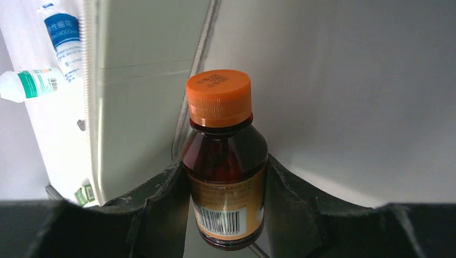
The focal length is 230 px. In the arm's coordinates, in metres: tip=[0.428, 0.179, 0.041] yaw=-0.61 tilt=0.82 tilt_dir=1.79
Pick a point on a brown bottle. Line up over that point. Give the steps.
Brown bottle: at (223, 155)
Where the gripper would land: (248, 143)
Offset right in the image ≈ 0.026 m, ignoring height (the point only appears left of the landing spot because of the viewpoint)
Offset up in the image ≈ 0.023 m, ignoring height (the point only appears below the landing spot because of the viewpoint)
Image right, in the arm's axes = (cos(yaw), sin(yaw)) = (cos(-0.61), sin(-0.61)) = (0.820, -0.573)
Image up, in the arm's axes = (-sin(yaw), cos(yaw)) = (0.573, 0.820)
Move = offset right · image right + offset up · image up = 0.026 · (0.820, -0.573) + 0.023 · (0.573, 0.820) = (0.034, 0.004) m
Goal = tip + move = (0.428, 0.179) + (0.034, 0.004) = (0.462, 0.183) m
Length of the move = √(0.034² + 0.004²) = 0.034 m
Lined up before moving (within 0.02 m)? 0.034 ≥ 0.02, so no
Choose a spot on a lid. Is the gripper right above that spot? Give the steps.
Lid: at (217, 88)
Where the gripper would land: (248, 143)
Offset right in the image ≈ 0.021 m, ignoring height (the point only appears left of the landing spot because of the viewpoint)
Offset up in the image ≈ 0.052 m
Image right, in the arm's axes = (cos(yaw), sin(yaw)) = (cos(-0.61), sin(-0.61)) = (0.820, -0.573)
Image up, in the arm's axes = (-sin(yaw), cos(yaw)) = (0.573, 0.820)
Move = offset right · image right + offset up · image up = 0.021 · (0.820, -0.573) + 0.052 · (0.573, 0.820) = (0.047, 0.031) m
Goal = tip + move = (0.428, 0.179) + (0.047, 0.031) = (0.475, 0.210) m
Length of the move = √(0.047² + 0.031²) = 0.056 m
Lined up (within 0.02 m)? 0.056 ≥ 0.02, so no
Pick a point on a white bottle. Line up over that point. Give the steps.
White bottle: at (24, 84)
Where the gripper would land: (248, 143)
Offset right in the image ≈ -0.353 m
Offset up in the image ≈ 0.009 m
Image right, in the arm's axes = (cos(yaw), sin(yaw)) = (cos(-0.61), sin(-0.61)) = (0.820, -0.573)
Image up, in the arm's axes = (-sin(yaw), cos(yaw)) = (0.573, 0.820)
Move = offset right · image right + offset up · image up = -0.353 · (0.820, -0.573) + 0.009 · (0.573, 0.820) = (-0.284, 0.210) m
Goal = tip + move = (0.428, 0.179) + (-0.284, 0.210) = (0.144, 0.389) m
Length of the move = √((-0.284)² + 0.210²) = 0.353 m
Lined up before moving (within 0.02 m)? 0.353 ≥ 0.02, so no
